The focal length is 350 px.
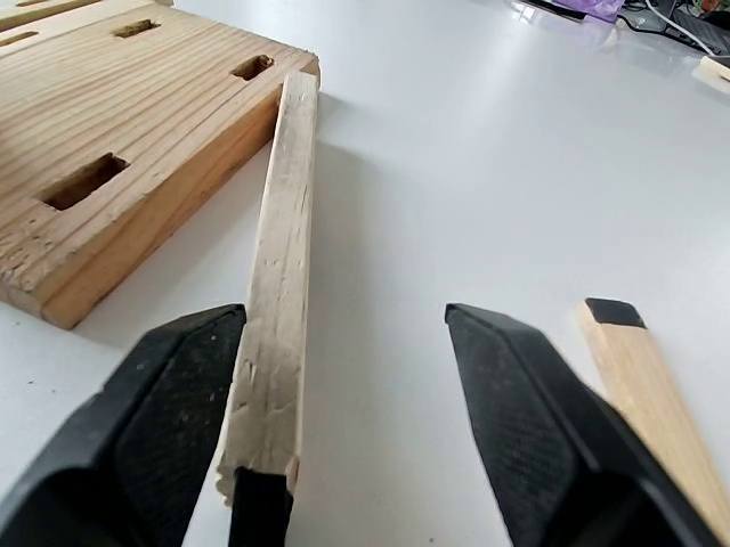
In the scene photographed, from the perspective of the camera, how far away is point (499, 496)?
70 millimetres

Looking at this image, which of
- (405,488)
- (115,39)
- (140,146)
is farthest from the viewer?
(115,39)

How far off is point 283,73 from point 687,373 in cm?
24.8

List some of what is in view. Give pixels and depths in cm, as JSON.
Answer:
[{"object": "bar", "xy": [280, 284], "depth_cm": 11.3}]

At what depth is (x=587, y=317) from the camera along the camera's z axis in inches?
5.95

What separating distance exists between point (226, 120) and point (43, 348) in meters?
0.12

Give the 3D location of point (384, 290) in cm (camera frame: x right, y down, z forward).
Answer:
(1.1, -0.2, 15.0)

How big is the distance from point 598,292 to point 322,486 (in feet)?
0.50

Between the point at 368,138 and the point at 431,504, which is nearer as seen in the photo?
the point at 431,504

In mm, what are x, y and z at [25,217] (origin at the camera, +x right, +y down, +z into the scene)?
(-107, -25, 110)

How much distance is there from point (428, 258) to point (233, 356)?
106 mm

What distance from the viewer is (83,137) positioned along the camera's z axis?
13.8cm

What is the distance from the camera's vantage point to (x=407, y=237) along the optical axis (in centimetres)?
17.1

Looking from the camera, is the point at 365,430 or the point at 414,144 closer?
the point at 365,430

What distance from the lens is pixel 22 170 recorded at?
0.398 ft

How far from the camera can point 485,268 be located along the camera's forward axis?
16.6 cm

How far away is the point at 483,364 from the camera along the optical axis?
0.08m

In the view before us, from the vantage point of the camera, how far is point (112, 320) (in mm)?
122
